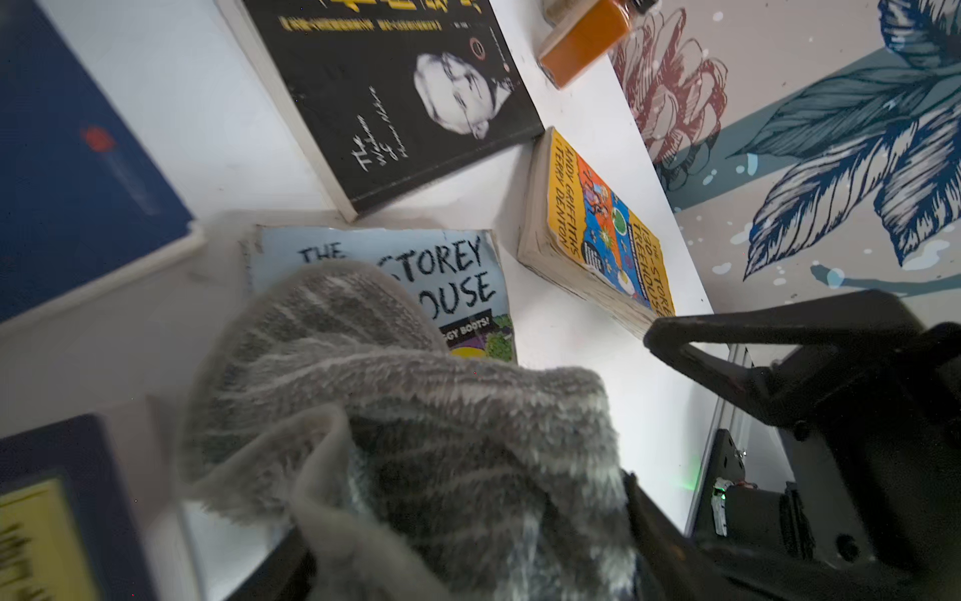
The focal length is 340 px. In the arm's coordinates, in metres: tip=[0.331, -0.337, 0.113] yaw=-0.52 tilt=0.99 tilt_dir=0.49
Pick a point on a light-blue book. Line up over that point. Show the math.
Light-blue book: pixel (445, 264)
Where the gripper would land: (356, 455)
Error right in the picture ~ 0.028 m
Error up in the picture ~ 0.092 m
Picture right, in the arm's axes = (cos(yaw), sin(yaw)) = (cos(-0.52), sin(-0.52)) = (0.868, -0.497)
Picture up, in the arm's axes = (-sin(yaw), cos(yaw)) = (0.497, 0.868)
Move = error right * picture right + error up * picture up = 0.028 * (0.868, -0.497) + 0.092 * (0.497, 0.868) = (0.070, 0.066) m
Goal = tip + move = (0.331, -0.337) + (0.070, 0.066) = (0.401, -0.271) m
Distance to move = sqrt(0.070**2 + 0.066**2) = 0.096 m
Lined up to begin with (within 0.02 m)? 0.096 >= 0.02, so no
